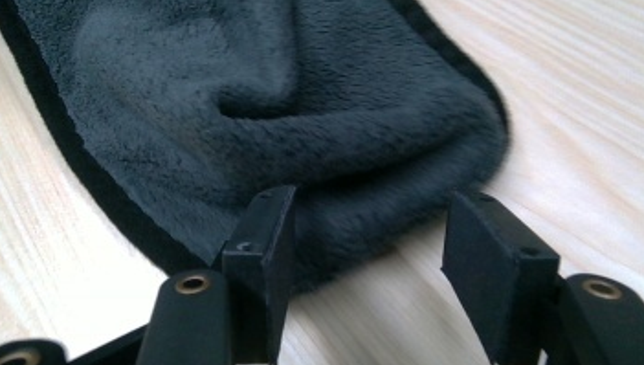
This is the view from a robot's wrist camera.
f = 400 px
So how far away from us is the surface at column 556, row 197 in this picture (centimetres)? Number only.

12.8

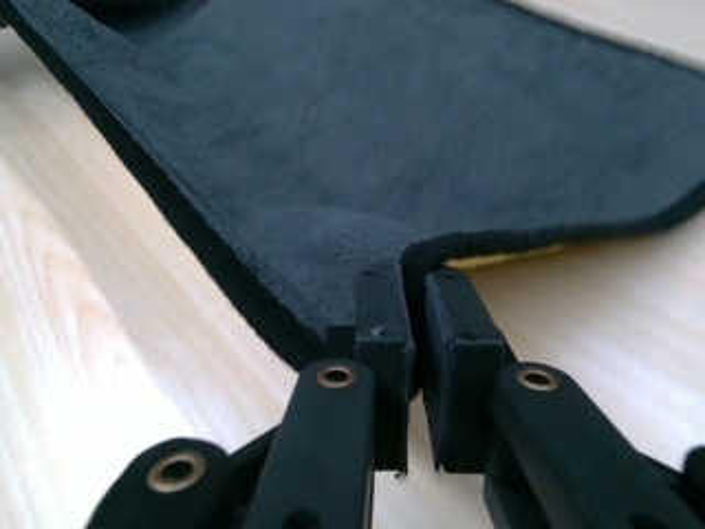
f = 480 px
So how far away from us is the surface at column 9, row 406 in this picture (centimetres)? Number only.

18.6

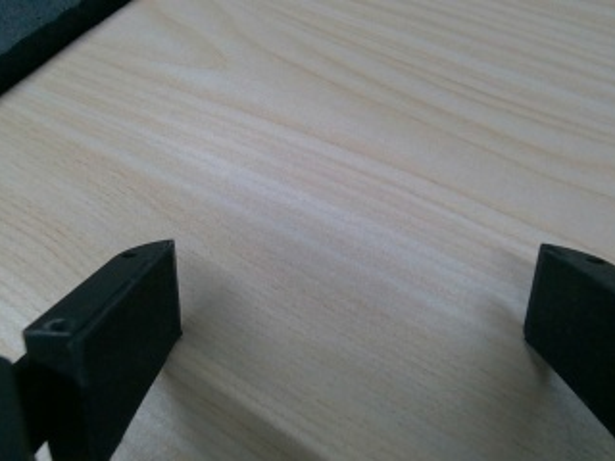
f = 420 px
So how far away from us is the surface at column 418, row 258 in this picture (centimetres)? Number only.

11.0

